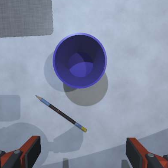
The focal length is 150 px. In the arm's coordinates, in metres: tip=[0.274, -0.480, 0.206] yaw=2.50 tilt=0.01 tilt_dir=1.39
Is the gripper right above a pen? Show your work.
Pen: pixel (62, 113)
Spot straight below the gripper: (83, 106)
Offset right in the image ~ -0.047 m
Offset up in the image ~ -0.017 m
Image right, in the arm's axes = (cos(yaw), sin(yaw)) = (cos(2.50), sin(2.50)) = (-0.801, 0.598)
Image up, in the arm's axes = (-sin(yaw), cos(yaw)) = (-0.598, -0.801)
Move = offset right * image right + offset up * image up = -0.047 * (-0.801, 0.598) + (-0.017) * (-0.598, -0.801) = (0.048, -0.014) m
Goal = tip + move = (0.274, -0.480) + (0.048, -0.014) = (0.322, -0.494) m
Length of the move = sqrt(0.048**2 + (-0.014)**2) = 0.050 m
Lined up (within 0.02 m)? 0.050 >= 0.02, so no
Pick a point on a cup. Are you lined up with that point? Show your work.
Cup: pixel (79, 60)
Spot straight below the gripper: (83, 106)
Offset right in the image ~ -0.009 m
Offset up in the image ~ 0.103 m
Image right, in the arm's axes = (cos(yaw), sin(yaw)) = (cos(2.50), sin(2.50)) = (-0.801, 0.598)
Image up, in the arm's axes = (-sin(yaw), cos(yaw)) = (-0.598, -0.801)
Move = offset right * image right + offset up * image up = -0.009 * (-0.801, 0.598) + 0.103 * (-0.598, -0.801) = (-0.054, -0.088) m
Goal = tip + move = (0.274, -0.480) + (-0.054, -0.088) = (0.220, -0.568) m
Length of the move = sqrt((-0.054)**2 + (-0.088)**2) = 0.103 m
Lined up (within 0.02 m)? 0.103 >= 0.02, so no
